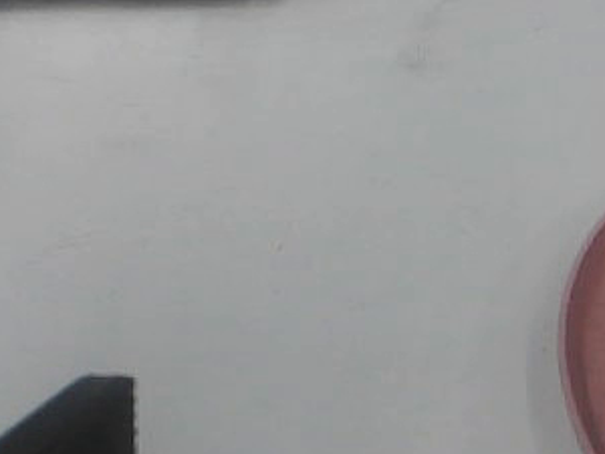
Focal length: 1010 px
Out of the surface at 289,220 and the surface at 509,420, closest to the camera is the surface at 509,420.
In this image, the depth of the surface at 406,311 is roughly 0.41m.
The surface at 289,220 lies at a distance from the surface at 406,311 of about 0.07m.
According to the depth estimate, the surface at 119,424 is 0.12m from the camera.
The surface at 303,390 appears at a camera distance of 0.39m.
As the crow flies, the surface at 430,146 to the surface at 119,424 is 0.36m.
